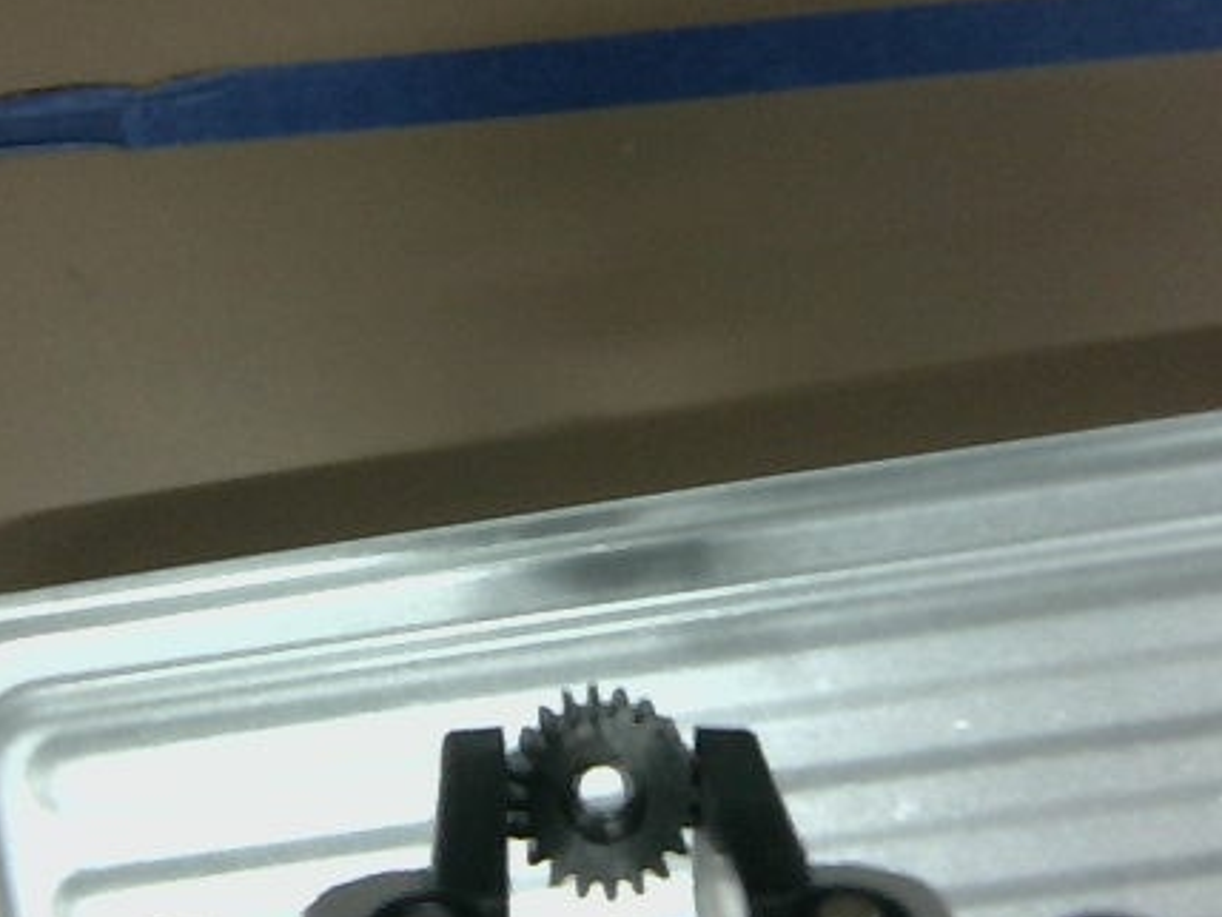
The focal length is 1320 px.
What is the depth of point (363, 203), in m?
0.184
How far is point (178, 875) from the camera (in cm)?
18.6
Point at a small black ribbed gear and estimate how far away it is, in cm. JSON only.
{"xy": [599, 847], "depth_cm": 14.0}
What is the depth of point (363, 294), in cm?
18.4
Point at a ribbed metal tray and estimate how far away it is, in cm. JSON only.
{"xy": [1061, 676], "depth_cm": 18.0}
